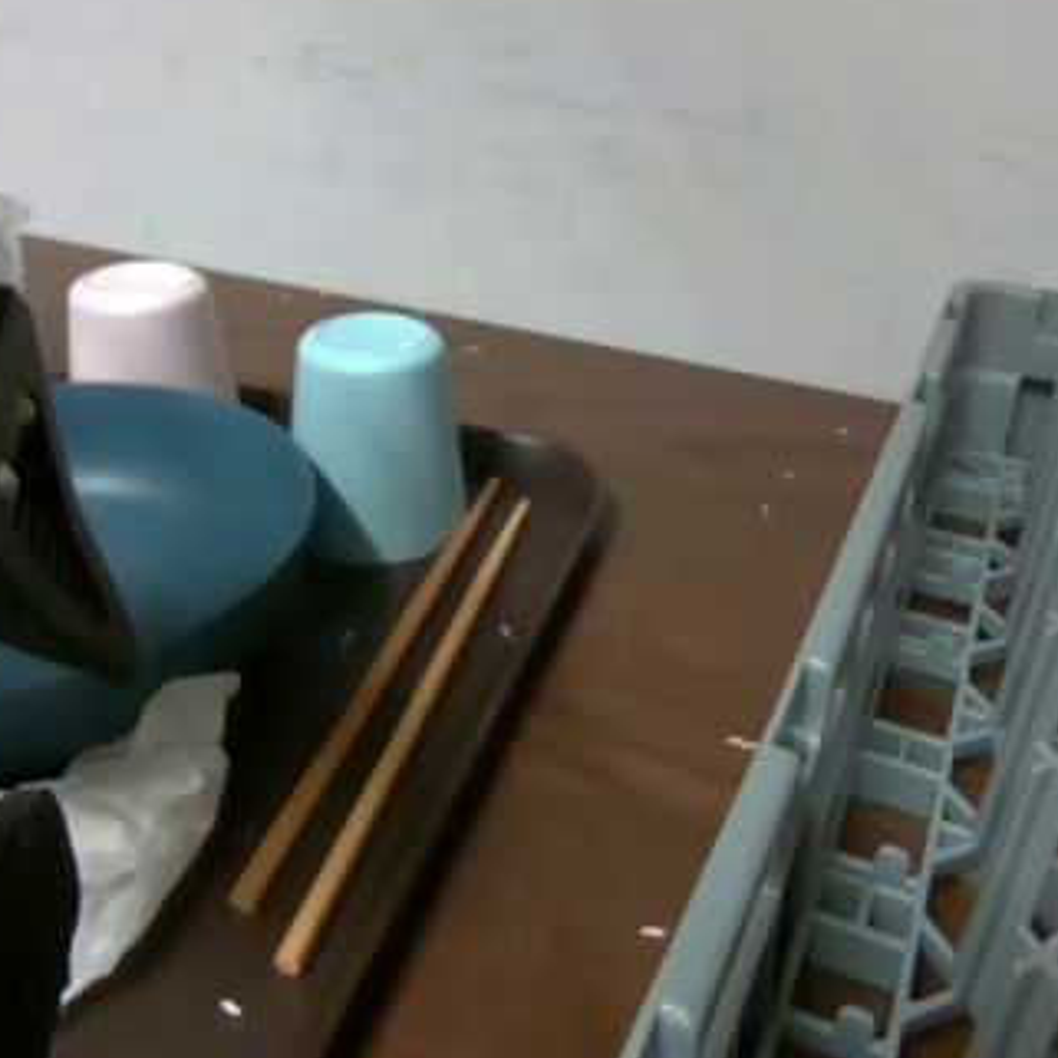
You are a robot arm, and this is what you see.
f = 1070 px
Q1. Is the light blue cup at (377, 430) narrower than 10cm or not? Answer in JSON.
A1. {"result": true}

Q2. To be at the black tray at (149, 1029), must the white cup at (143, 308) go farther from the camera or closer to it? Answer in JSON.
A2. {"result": "closer"}

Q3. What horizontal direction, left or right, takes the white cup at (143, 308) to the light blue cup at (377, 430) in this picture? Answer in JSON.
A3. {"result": "right"}

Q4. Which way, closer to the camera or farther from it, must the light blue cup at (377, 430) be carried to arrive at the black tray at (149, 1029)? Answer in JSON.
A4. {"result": "closer"}

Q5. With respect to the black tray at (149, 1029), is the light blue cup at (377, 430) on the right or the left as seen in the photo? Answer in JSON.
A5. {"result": "right"}

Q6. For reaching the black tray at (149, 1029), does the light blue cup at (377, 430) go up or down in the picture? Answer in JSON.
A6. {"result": "down"}

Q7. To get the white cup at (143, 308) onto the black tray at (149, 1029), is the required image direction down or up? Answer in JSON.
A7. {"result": "down"}

